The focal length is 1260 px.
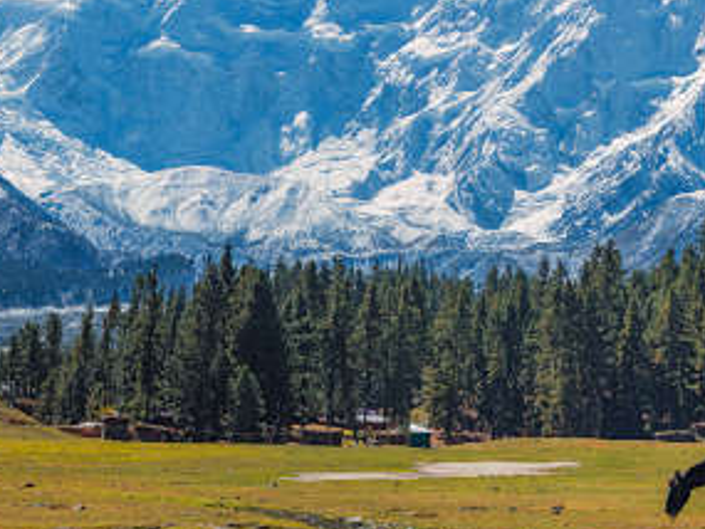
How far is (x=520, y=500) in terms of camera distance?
68491mm

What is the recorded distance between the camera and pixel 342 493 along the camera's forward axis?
7281cm

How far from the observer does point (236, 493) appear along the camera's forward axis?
7164 centimetres

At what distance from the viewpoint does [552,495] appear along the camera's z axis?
71.3m

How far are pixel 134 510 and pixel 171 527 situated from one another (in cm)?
710

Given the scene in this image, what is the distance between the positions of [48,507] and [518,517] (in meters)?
21.9

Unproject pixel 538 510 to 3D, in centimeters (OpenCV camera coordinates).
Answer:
(908, 1208, 6217)

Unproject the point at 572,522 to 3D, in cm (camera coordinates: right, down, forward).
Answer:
(976, 1148, 5631)

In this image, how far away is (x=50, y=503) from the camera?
200 feet

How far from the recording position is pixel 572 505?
6472 centimetres

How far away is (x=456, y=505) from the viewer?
65106 mm

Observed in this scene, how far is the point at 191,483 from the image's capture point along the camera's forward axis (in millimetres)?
78702

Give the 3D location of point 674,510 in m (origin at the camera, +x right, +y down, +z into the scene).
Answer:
(12.94, 9.92, 51.17)

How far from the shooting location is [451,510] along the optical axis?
62440mm

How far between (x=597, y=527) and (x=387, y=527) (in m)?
9.09
